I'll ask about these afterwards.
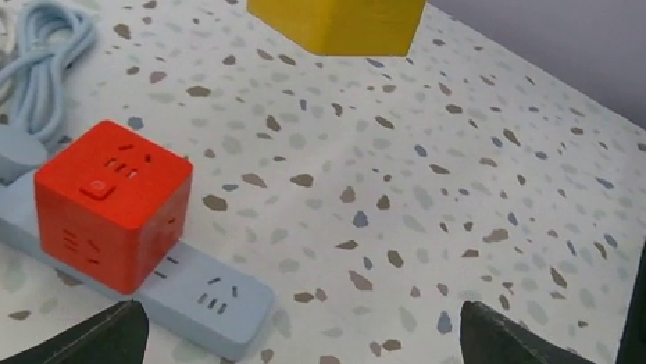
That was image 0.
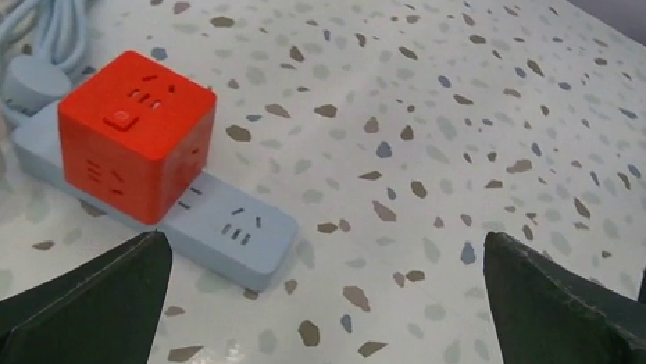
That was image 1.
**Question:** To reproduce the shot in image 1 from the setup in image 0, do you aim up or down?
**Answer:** down

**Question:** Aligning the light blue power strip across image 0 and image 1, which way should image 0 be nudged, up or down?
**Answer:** up

